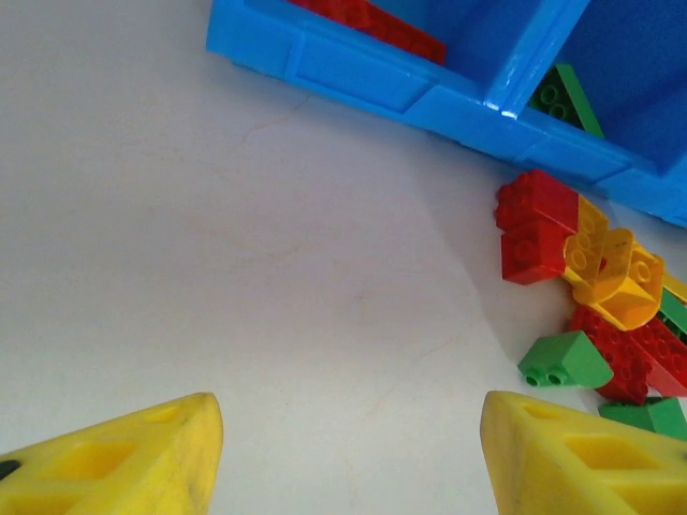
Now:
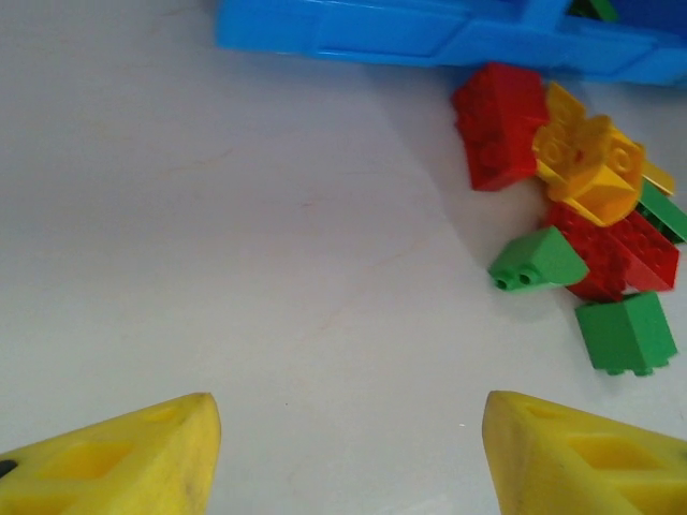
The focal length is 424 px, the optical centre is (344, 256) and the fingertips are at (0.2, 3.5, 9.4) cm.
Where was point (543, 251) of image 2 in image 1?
[571, 354]
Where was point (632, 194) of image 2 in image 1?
[652, 303]
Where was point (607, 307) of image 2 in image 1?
[630, 409]
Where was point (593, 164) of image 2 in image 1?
[616, 274]
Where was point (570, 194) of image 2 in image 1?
[595, 299]
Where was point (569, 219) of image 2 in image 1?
[594, 323]
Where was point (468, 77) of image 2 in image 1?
[515, 177]
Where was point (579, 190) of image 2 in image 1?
[603, 296]
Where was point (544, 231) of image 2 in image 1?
[572, 334]
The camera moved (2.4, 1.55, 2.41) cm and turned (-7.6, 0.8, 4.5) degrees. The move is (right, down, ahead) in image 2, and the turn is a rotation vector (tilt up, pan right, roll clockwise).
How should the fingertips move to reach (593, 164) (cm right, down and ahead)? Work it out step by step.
Same point in image 1: (616, 274)
Lens distortion: small
Without the rotation = (616, 274) rotated by (7.6, -0.8, -4.5) degrees = (608, 197)
Parallax in y = 197 - 164 = 33 px
Pixels from centre = 197 - 256 = -59 px
Depth = (focal length * move down - pixels from centre * move ahead) / parallax = (424 * 1.55 - (-59) * 2.41) / 33 = (657.2 - (-142.19)) / 33 = 799.39 / 33 = 24.2 cm
Right of the camera: about 14.4 cm
Down from the camera: about -5.3 cm
From the fingertips = (right, down, depth) - fingertips = (14.4, -5.3, 24.2) - (0.2, 3.5, 9.4) = (14.2, -8.8, 14.8) cm
Between the fingers? no
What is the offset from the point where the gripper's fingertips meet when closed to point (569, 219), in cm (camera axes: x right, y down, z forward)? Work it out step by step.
Same point in image 1: (594, 323)
Lens distortion: small
Without the rotation = (594, 323) rotated by (7.6, -0.8, -4.5) degrees = (586, 247)
Parallax in y = 247 - 219 = 28 px
Pixels from centre = 247 - 256 = -9 px
Depth = (focal length * move down - pixels from centre * move ahead) / parallax = (424 * 1.55 - (-9) * 2.41) / 28 = (657.2 - (-21.69)) / 28 = 678.89 / 28 = 24.2 cm
Right of the camera: about 13.0 cm
Down from the camera: about -2.2 cm
From the fingertips = (right, down, depth) - fingertips = (13.0, -2.2, 24.2) - (0.2, 3.5, 9.4) = (12.8, -5.7, 14.8) cm
Between the fingers? no
